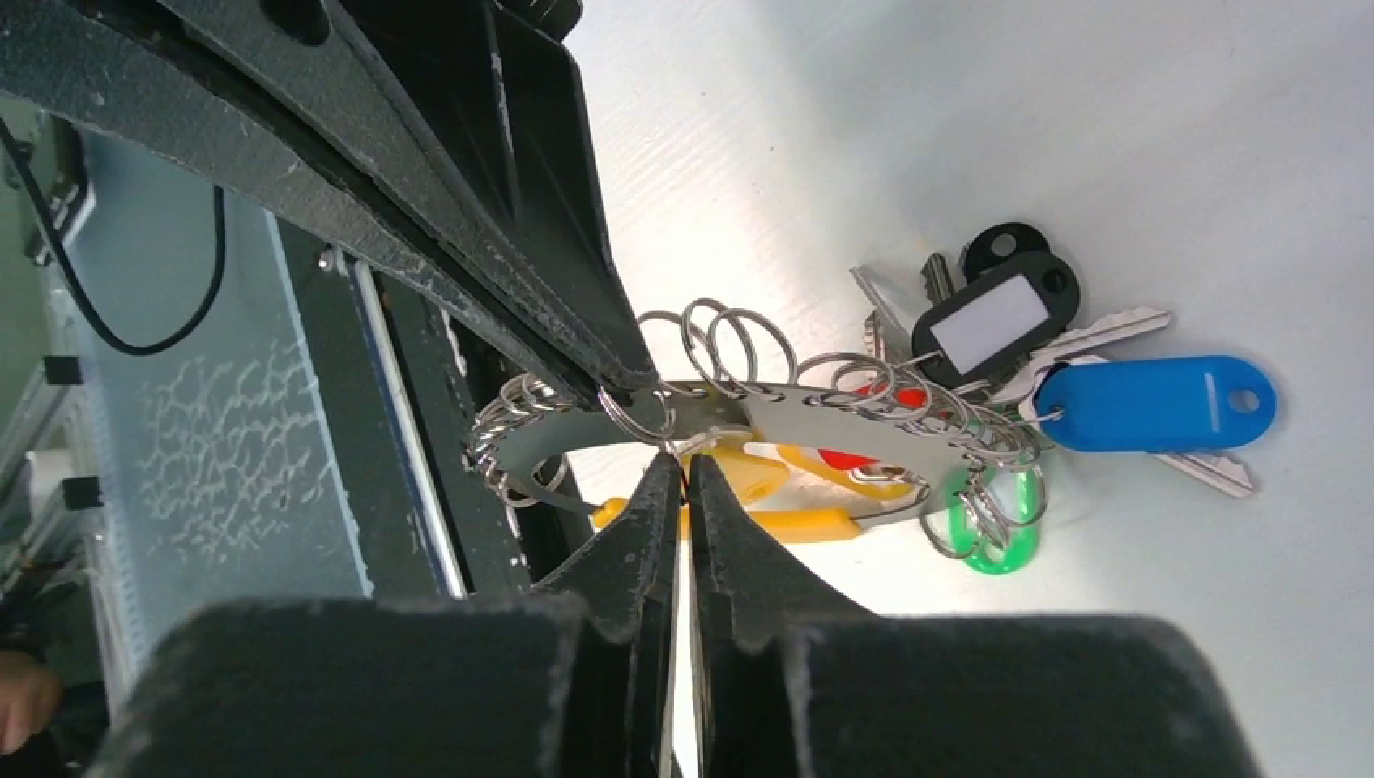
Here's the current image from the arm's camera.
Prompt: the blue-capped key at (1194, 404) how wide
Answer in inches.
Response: About 0.8 in, judging by the image.

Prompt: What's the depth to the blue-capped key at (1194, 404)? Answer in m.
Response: Its depth is about 0.158 m.

